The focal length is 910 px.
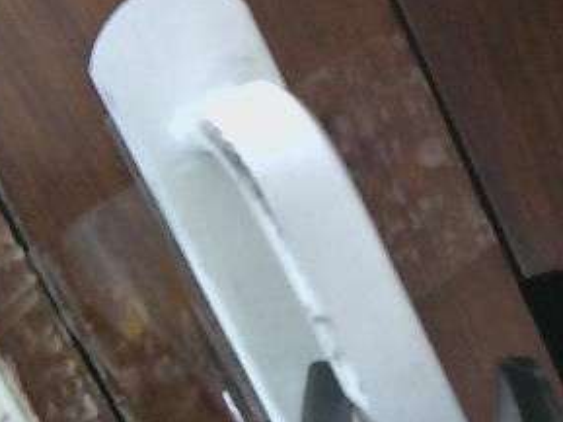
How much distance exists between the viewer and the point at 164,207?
159 millimetres

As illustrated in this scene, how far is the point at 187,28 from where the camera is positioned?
15.8 centimetres

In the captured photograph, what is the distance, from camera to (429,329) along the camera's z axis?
0.175m

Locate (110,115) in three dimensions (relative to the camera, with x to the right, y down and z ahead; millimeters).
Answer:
(-29, -16, 159)

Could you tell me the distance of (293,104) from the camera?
13.8 centimetres

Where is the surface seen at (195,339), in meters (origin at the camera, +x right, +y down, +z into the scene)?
(-0.015, 0.022, 0.162)

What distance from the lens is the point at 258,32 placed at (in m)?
0.161

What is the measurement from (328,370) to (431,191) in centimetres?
4.7

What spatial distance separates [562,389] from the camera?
0.182 meters

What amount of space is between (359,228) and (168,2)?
0.053 m

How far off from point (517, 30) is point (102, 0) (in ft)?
0.267

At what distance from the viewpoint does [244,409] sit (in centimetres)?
16.5

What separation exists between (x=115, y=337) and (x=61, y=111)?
39 millimetres

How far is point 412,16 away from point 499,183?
3.8 centimetres

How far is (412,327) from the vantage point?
0.457 ft

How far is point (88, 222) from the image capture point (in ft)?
0.515

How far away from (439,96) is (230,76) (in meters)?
0.043

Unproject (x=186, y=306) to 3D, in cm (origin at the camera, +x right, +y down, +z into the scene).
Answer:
(-1.6, 1.6, 16.1)
